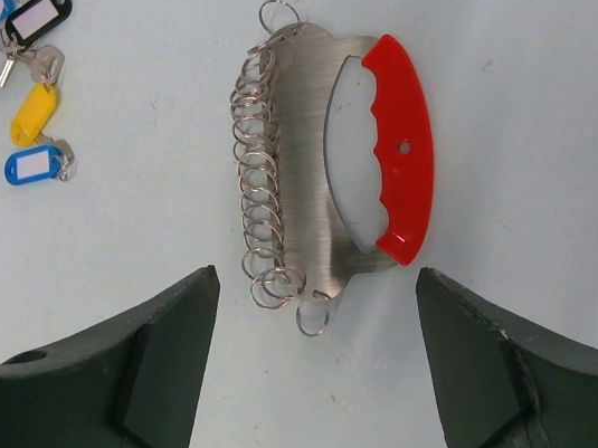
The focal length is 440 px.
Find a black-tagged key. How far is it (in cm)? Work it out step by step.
Position in the image: (45, 10)
Endpoints: (27, 1), (49, 30)
Span in the image = sqrt((49 - 27)^2 + (30 - 1)^2) = 36 px
Physical span ≈ 2.5 cm
Distance = focal length * physical span / span in the image = 440 * 2.5 / 36 = 30.6 cm
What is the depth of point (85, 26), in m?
0.28
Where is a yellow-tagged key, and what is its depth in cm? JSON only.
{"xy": [38, 107], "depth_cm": 28.3}
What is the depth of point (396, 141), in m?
0.22
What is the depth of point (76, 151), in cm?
28.0
